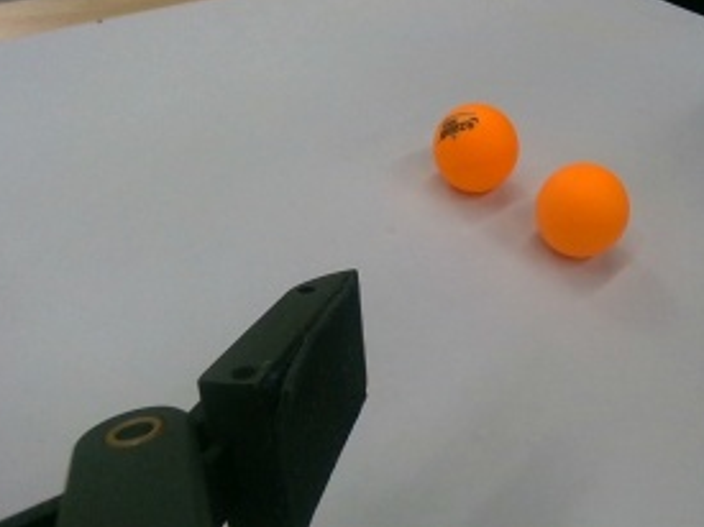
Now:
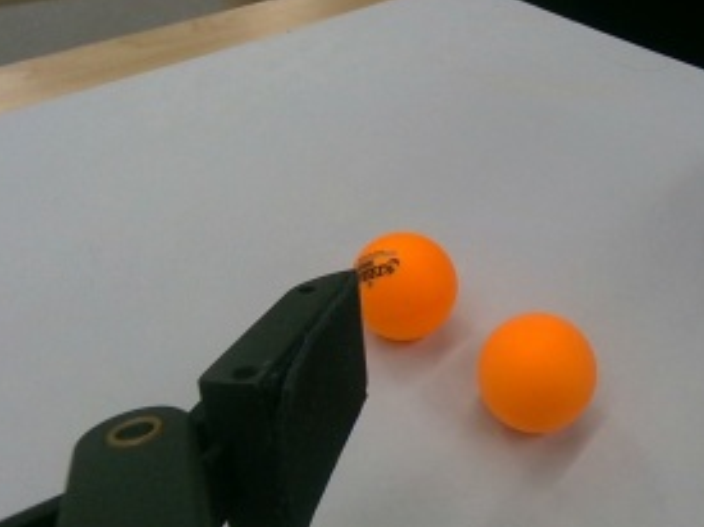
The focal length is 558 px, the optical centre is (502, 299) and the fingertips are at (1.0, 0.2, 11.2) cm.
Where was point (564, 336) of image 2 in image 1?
[606, 182]
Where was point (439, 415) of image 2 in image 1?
[501, 246]
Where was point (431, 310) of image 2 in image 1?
[498, 167]
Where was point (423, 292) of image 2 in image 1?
[493, 152]
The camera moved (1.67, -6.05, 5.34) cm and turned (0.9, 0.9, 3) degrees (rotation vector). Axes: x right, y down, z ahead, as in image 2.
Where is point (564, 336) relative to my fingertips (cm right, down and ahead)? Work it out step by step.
Match in image 1: (606, 182)
Lens distortion: small
With the camera's turn undone = (606, 182) rotated by (-0.9, -0.9, -3) degrees = (591, 186)
Parallax in y = 186 − 336 = -150 px
Pixels from centre = 186 − 299 = -113 px
Depth = (focal length × move down − pixels from centre × move ahead) ÷ parallax = (558 × (-6.05) − (-113) × 5.34) ÷ (-150) = (-3375.9 − (-603.42)) ÷ (-150) = -2772.48 ÷ (-150) = 18.5 cm
Right of the camera = (x − centre x) × depth ÷ focal length = (564 − 502) × 18.5 ÷ 558 = 2.1 cm
Down from the camera = (y − centre y) × depth ÷ focal length = (336 − 299) × 18.5 ÷ 558 = 1.2 cm
From the fingertips = (right, down, depth) − fingertips = (2.1, 1.2, 18.5) − (1.0, 0.2, 11.2) = (1.1, 1.0, 7.3) cm
Is that point where the fingertips would close? no
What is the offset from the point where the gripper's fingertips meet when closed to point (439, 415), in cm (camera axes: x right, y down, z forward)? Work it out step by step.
Match in image 1: (501, 246)
Lens distortion: small
With the camera's turn undone = (501, 246) rotated by (-0.9, -0.9, -3) degrees = (490, 255)
Parallax in y = 255 − 415 = -160 px
Pixels from centre = 255 − 299 = -44 px
Depth = (focal length × move down − pixels from centre × move ahead) ÷ parallax = (558 × (-6.05) − (-44) × 5.34) ÷ (-160) = (-3375.9 − (-234.96)) ÷ (-160) = -3140.94 ÷ (-160) = 19.6 cm
Right of the camera = (x − centre x) × depth ÷ focal length = (439 − 502) × 19.6 ÷ 558 = -2.2 cm
Down from the camera = (y − centre y) × depth ÷ focal length = (415 − 299) × 19.6 ÷ 558 = 4.1 cm
From the fingertips = (right, down, depth) − fingertips = (-2.2, 4.1, 19.6) − (1.0, 0.2, 11.2) = (-3.2, 3.9, 8.4) cm
Is that point where the fingertips would close? no
